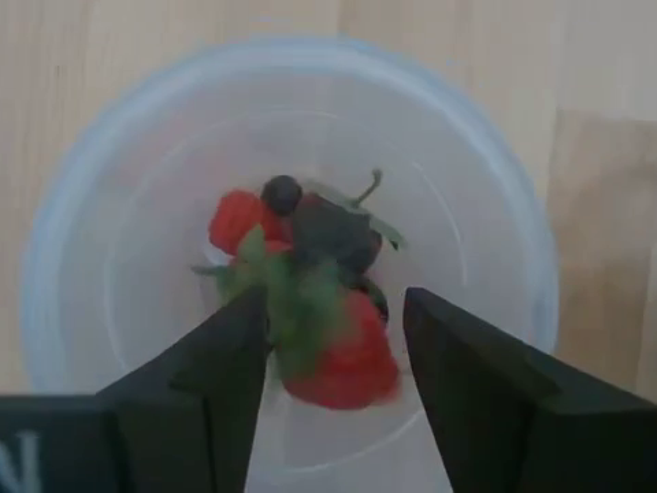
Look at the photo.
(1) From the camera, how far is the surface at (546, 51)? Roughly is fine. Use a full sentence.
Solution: The photo places the surface at (546, 51) at a depth of 185 mm.
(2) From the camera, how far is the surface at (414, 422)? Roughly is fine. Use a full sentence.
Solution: The photo places the surface at (414, 422) at a depth of 172 mm.
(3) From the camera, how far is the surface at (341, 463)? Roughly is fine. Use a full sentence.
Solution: The photo places the surface at (341, 463) at a depth of 169 mm.
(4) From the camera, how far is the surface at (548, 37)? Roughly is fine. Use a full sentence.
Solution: The photo places the surface at (548, 37) at a depth of 185 mm.
